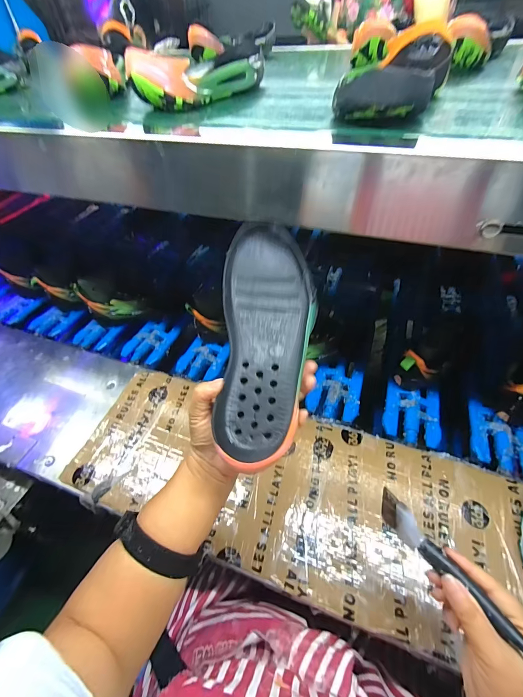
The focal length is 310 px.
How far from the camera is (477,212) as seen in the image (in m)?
0.666

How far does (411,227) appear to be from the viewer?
672 mm

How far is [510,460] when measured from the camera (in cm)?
49.4

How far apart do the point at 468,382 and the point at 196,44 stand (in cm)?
87.1

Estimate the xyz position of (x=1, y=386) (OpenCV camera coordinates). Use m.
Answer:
(-0.505, 0.073, 0.604)

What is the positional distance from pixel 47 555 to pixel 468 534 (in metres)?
1.183

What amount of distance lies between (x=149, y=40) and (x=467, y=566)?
1.796 m

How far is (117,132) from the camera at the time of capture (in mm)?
522

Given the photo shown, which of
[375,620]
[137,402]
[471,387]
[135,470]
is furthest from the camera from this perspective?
[471,387]

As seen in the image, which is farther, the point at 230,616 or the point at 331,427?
the point at 331,427

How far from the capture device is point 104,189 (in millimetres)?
994

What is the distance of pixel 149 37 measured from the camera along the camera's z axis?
121.0cm

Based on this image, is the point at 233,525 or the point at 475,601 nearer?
the point at 475,601

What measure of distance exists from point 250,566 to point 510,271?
1026 mm

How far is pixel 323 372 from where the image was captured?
633 mm

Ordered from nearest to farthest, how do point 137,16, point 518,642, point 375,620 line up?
point 518,642 < point 375,620 < point 137,16

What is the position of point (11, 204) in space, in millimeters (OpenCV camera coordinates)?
(-1063, -613, 1318)

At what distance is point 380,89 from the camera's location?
0.874 feet

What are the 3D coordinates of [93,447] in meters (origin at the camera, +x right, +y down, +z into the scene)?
(-0.277, 0.163, 0.512)

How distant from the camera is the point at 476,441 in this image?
52.5 cm

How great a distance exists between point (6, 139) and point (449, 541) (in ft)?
4.107

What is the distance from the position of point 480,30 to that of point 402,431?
2.086ft
